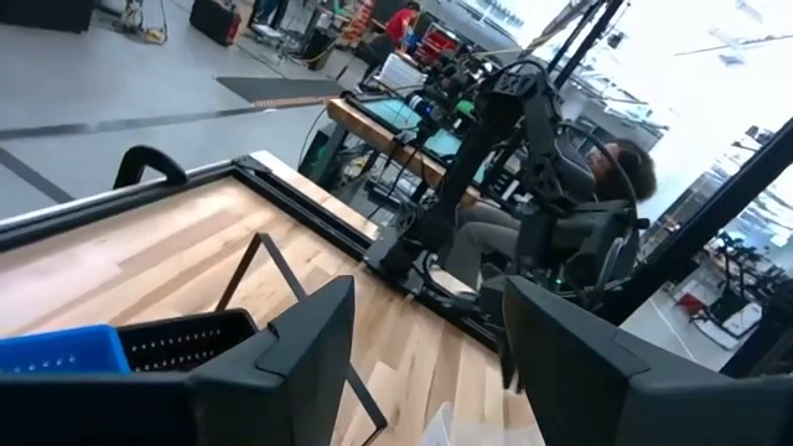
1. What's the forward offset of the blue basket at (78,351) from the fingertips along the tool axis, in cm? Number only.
13.2
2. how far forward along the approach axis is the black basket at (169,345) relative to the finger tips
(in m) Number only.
0.176
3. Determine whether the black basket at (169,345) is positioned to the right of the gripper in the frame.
nope
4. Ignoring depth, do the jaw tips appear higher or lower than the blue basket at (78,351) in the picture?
higher
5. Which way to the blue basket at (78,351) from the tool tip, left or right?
left
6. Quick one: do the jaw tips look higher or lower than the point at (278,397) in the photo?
higher
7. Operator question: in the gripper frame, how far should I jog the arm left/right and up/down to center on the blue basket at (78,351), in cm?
left by 23.3 and down by 12.0
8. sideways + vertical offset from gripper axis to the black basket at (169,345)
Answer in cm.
left by 19.9 and down by 14.7
